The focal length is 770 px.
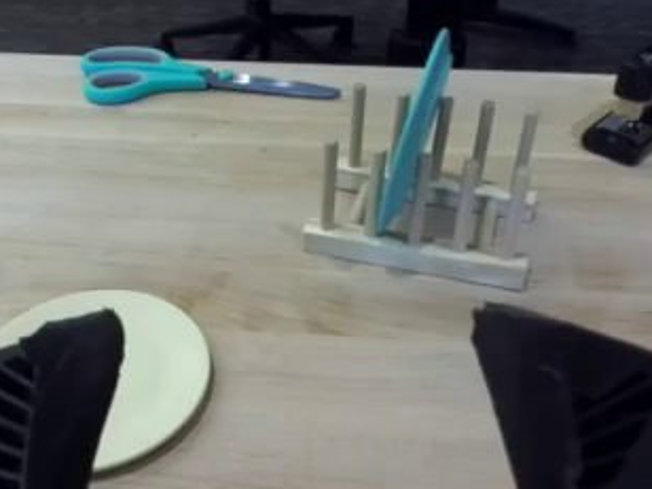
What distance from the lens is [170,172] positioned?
515 mm

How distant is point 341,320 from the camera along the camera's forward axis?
0.407 metres

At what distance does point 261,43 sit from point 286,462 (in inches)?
90.50

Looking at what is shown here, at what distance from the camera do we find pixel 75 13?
2.918 metres

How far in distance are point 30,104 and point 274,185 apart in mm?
214

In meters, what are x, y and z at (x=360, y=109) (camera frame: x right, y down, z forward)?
(0.020, -0.080, 0.459)

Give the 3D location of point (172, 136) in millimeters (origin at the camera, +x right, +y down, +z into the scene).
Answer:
(-110, -77, 549)

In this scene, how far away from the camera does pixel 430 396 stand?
369 mm

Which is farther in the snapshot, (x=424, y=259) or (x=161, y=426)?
(x=424, y=259)

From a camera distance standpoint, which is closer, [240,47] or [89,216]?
[89,216]

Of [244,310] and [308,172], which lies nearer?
[244,310]

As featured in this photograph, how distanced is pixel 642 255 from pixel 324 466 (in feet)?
0.786

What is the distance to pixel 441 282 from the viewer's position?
0.435 metres

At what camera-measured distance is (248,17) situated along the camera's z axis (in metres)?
2.485

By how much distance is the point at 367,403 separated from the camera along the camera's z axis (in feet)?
1.198

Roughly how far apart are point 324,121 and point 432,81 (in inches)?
7.41

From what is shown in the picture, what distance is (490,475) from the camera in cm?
33.5

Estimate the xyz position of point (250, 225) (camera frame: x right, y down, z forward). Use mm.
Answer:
(-46, -12, 470)

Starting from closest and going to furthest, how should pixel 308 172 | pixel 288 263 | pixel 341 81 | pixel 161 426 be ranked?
pixel 161 426 < pixel 288 263 < pixel 308 172 < pixel 341 81

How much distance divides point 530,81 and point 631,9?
105.76 inches

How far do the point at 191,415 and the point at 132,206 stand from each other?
0.177 metres

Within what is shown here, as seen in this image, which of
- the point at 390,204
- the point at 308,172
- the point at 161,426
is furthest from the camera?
the point at 308,172

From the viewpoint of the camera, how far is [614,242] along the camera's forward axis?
0.468 metres
